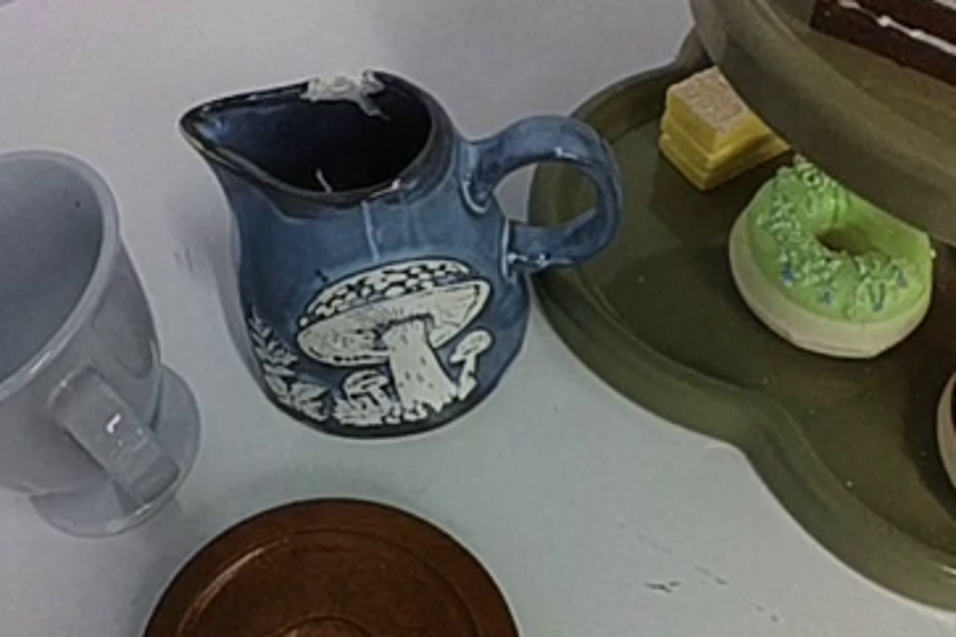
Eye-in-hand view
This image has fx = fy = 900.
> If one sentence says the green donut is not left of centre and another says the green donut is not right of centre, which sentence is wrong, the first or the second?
the second
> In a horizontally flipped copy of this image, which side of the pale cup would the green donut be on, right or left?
left
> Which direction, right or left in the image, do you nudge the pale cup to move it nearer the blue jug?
right
